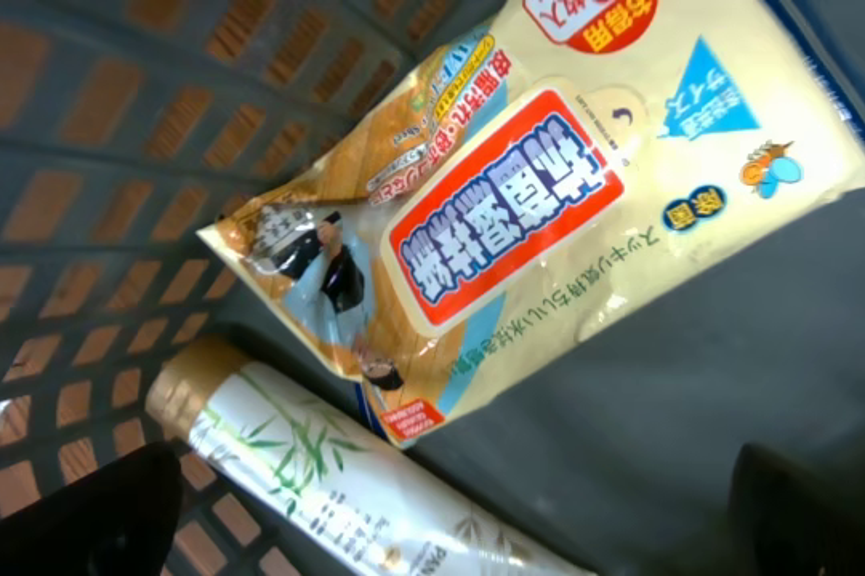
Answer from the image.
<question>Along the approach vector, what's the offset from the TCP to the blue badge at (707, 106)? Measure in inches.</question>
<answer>3.9in</answer>
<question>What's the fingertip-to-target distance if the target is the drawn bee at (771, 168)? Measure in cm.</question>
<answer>14.5cm</answer>
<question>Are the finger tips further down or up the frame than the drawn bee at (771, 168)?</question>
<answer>down</answer>
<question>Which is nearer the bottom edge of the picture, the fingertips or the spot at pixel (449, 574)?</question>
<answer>the spot at pixel (449, 574)</answer>
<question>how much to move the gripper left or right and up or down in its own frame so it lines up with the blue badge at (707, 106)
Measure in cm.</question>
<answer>right by 8.2cm, up by 5.2cm</answer>
